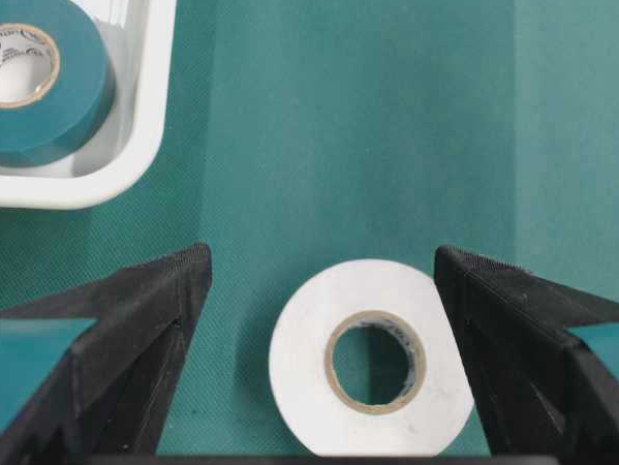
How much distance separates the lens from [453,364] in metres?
0.238

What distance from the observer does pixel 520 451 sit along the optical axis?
11.9 cm

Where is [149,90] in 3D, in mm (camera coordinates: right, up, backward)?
(-57, 51, -234)

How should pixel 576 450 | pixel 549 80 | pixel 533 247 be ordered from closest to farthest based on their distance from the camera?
pixel 576 450 < pixel 533 247 < pixel 549 80

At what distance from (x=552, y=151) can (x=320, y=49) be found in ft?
0.362

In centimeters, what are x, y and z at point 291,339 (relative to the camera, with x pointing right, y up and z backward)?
(-0.6, -3.8, -23.6)

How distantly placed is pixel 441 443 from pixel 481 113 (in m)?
0.142

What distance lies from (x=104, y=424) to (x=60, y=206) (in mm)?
113

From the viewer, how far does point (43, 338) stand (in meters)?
0.098

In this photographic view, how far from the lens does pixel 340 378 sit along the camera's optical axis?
0.251 m

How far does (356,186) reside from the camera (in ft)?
0.900

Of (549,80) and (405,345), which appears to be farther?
(549,80)

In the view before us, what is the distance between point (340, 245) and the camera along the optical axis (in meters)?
0.267

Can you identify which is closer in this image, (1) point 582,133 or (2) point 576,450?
(2) point 576,450

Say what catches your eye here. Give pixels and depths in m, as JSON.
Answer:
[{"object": "white tape", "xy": [372, 357], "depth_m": 0.254}]

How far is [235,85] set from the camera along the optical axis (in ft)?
0.928

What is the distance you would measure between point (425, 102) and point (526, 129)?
4.6 cm

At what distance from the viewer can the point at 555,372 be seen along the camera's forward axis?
0.092 meters
